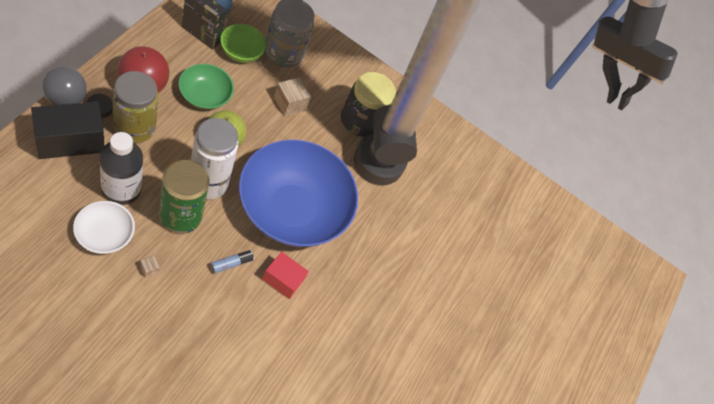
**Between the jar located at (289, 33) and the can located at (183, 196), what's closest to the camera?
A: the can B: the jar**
A

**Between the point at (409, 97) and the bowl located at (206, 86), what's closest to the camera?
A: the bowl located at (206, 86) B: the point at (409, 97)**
B

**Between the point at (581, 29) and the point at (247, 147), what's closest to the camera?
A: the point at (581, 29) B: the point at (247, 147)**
B

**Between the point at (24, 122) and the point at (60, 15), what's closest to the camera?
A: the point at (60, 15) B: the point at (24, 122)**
B

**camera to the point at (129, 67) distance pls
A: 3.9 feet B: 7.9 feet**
A

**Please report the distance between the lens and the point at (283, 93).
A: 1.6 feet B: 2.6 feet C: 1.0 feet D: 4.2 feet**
D

